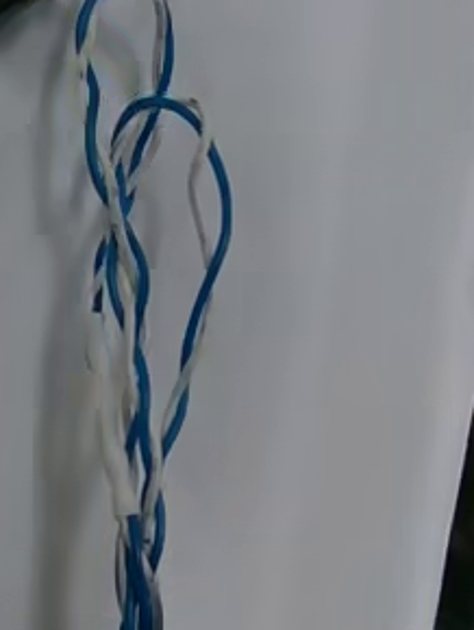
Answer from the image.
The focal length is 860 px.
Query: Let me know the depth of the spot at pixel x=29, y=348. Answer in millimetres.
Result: Approximately 107 millimetres.
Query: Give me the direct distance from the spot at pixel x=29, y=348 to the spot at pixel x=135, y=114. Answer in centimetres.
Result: Approximately 3.2 centimetres.
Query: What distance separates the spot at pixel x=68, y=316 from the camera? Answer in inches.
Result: Approximately 4.3 inches.
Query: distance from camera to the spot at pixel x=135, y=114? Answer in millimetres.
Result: Approximately 107 millimetres.
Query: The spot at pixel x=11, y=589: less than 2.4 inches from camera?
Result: No.
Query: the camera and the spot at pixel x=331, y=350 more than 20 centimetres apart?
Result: No.
